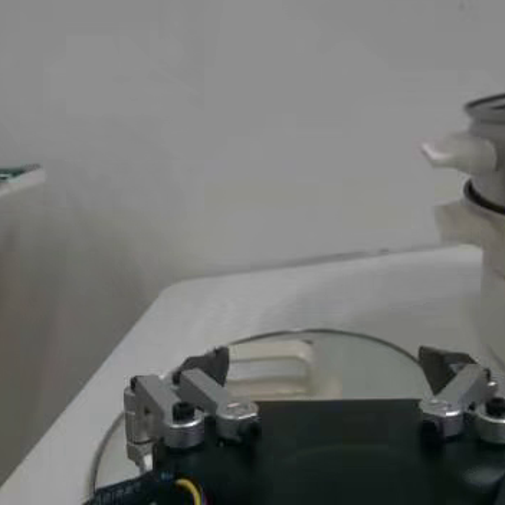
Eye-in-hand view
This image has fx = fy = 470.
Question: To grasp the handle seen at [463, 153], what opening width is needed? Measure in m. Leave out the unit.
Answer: 0.051

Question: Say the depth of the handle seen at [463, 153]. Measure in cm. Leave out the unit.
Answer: 34.6

